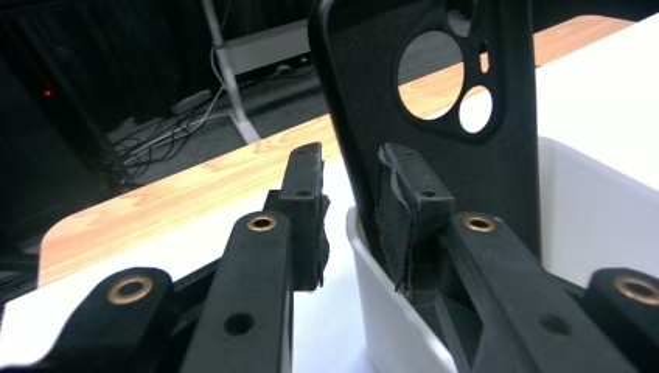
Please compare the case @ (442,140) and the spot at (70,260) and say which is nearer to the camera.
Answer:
case @ (442,140)
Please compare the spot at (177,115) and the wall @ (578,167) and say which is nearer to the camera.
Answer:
wall @ (578,167)
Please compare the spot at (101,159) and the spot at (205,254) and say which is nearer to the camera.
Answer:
spot at (205,254)
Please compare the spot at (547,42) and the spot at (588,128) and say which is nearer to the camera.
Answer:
spot at (588,128)
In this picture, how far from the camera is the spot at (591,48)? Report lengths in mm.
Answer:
422
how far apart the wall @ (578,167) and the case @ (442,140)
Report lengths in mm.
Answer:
59
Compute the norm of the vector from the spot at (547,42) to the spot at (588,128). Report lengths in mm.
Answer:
256
